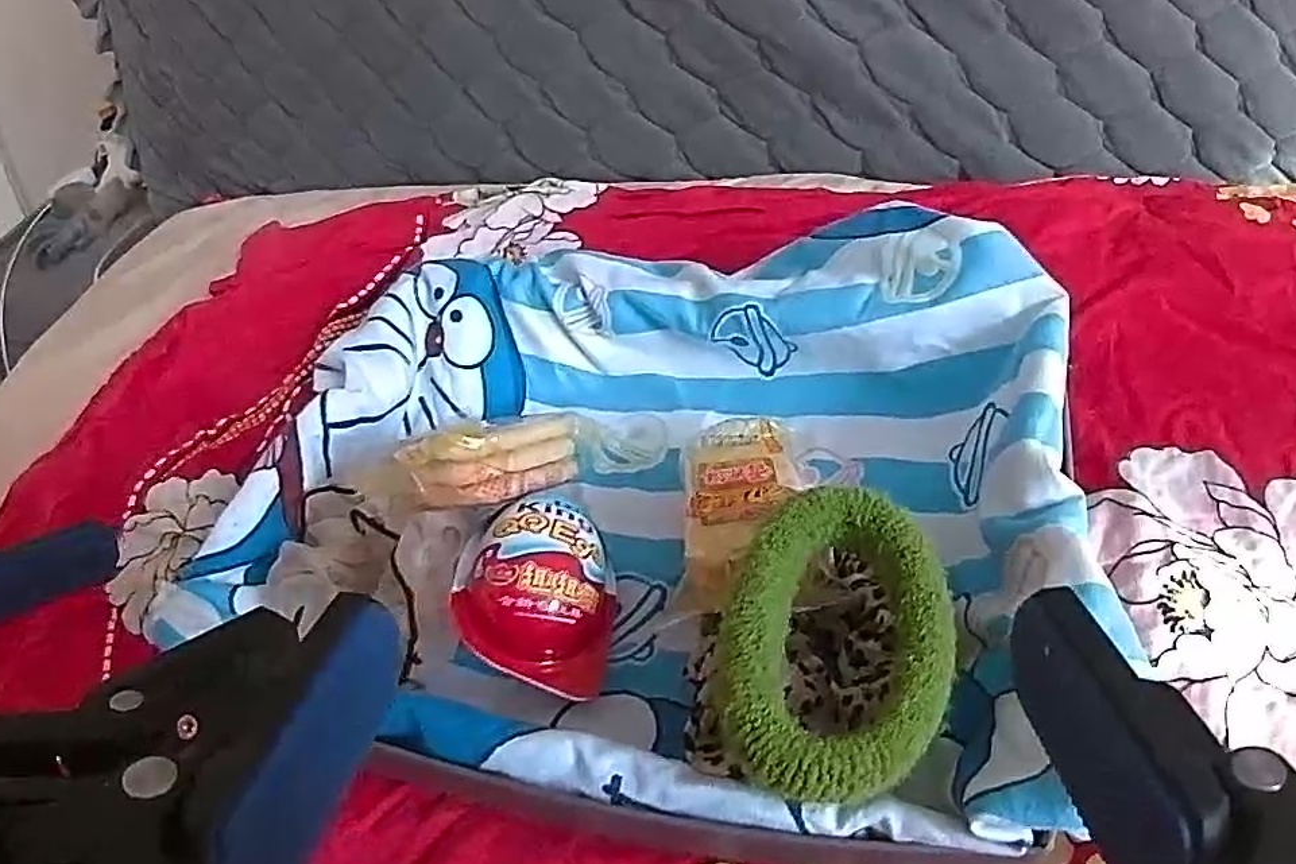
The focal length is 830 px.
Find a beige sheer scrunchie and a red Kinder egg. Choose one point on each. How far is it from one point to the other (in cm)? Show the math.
Beige sheer scrunchie: pixel (341, 546), depth: about 27.9 cm
Red Kinder egg: pixel (534, 585), depth: about 24.3 cm
Offset in the image plane: about 8.2 cm
Depth offset = 27.9 - 24.3 = 3.6 cm
Straight-line distance = sqrt(offset in the image plane^2 + depth offset^2) = sqrt(8.2^2 + 3.6^2) = 9.0 cm
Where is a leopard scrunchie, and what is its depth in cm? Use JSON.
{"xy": [844, 647], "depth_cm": 22.8}
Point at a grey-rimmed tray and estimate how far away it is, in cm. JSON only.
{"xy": [718, 821], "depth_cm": 18.5}
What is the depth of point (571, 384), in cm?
38.2
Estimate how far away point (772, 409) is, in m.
0.34
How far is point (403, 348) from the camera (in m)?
0.37
